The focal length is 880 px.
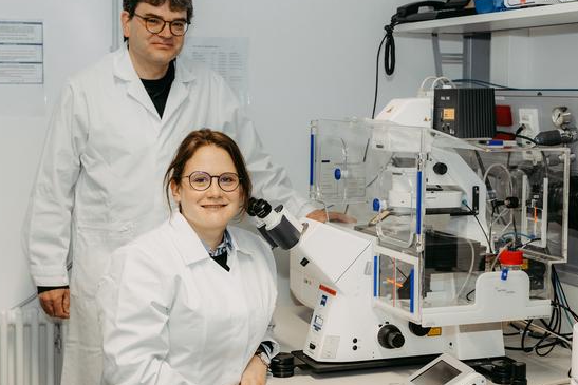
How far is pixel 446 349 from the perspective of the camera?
92.5 inches

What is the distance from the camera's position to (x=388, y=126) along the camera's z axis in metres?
2.27

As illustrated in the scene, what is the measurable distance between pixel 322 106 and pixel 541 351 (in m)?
1.17

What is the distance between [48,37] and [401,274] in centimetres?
142

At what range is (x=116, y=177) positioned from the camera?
250 centimetres

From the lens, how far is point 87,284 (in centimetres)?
251

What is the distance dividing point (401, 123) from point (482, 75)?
1.13 m

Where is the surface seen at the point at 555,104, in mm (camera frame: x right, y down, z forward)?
(797, -263, 2644)

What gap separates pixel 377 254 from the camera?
227cm

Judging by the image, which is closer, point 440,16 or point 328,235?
point 328,235

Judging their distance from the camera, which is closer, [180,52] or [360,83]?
[180,52]

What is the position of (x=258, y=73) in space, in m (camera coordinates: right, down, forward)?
(-0.11, -0.42, 3.07)

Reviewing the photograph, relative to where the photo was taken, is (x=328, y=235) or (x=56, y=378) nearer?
(x=328, y=235)

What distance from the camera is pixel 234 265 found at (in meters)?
2.04

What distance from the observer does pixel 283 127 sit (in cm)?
312

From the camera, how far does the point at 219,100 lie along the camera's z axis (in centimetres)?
269

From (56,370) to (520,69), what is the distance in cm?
189

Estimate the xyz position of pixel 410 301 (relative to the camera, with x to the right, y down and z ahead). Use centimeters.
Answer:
(29, 26, 213)

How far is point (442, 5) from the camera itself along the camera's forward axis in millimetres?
2981

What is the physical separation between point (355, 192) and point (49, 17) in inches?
45.8

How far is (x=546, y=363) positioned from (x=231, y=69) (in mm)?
1406
